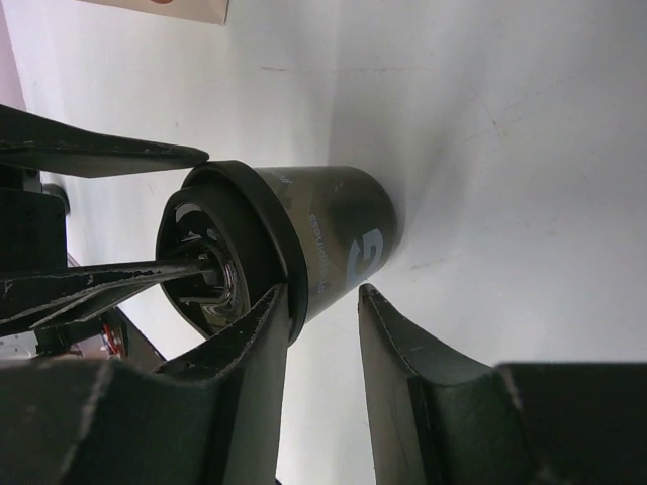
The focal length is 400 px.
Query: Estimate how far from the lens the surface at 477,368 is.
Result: 0.072m.
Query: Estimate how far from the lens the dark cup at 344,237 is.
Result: 0.181m.
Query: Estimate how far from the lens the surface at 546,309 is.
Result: 0.179m.
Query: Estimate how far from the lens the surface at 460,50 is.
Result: 0.176m.
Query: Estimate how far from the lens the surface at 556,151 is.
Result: 0.160m.
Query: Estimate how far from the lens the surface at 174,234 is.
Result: 0.181m.
